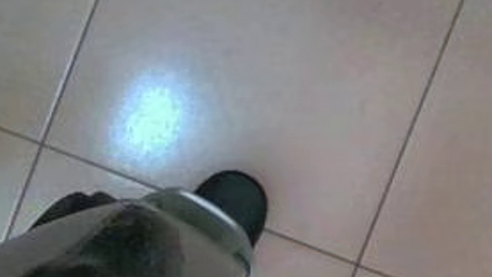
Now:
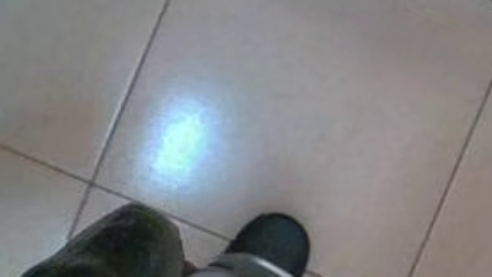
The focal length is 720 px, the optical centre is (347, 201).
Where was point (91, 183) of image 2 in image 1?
[41, 144]
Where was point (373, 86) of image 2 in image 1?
[328, 39]
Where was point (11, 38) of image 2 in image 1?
out of view
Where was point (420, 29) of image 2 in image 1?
out of view
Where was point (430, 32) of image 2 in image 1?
out of view
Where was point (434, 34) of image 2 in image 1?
out of view
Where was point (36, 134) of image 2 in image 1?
out of view
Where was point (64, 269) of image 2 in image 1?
on the gripper
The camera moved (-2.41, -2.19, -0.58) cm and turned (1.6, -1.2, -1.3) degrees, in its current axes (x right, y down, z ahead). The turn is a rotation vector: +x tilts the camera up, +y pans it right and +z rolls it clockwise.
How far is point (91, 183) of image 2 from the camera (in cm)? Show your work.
In image 1: (41, 144)
Lens distortion: small
Corrected for the turn = (41, 144) rotated by (-1.6, 1.2, 1.3) degrees = (60, 158)
Parallax in x = 60 - 91 = -31 px
Pixels from centre = 60 - 347 = -287 px
Depth = (focal length * move right - pixels from centre * move ahead) / parallax = (720 * (-2.41) - (-287) * (-0.58)) / (-31) = (-1735.2 - 166.46) / (-31) = -1901.66 / (-31) = 61.3 cm
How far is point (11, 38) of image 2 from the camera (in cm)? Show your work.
In image 1: out of view, so can't triangulate
Depth ~ 61.3 cm
